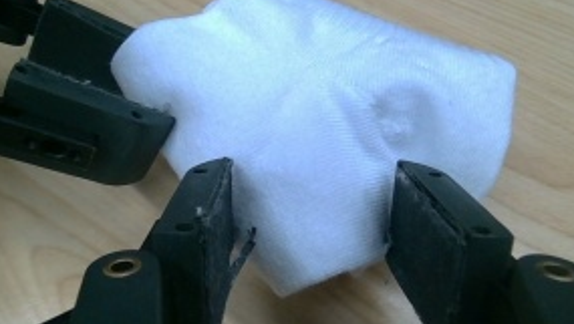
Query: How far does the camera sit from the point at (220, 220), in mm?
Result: about 80 millimeters
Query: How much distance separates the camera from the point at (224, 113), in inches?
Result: about 3.9 inches
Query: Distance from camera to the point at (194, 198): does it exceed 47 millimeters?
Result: yes
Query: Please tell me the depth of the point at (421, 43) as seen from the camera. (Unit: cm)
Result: about 10.1 centimeters
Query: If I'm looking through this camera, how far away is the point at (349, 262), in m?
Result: about 0.090 meters
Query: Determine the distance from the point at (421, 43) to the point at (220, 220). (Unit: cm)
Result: about 6.1 centimeters
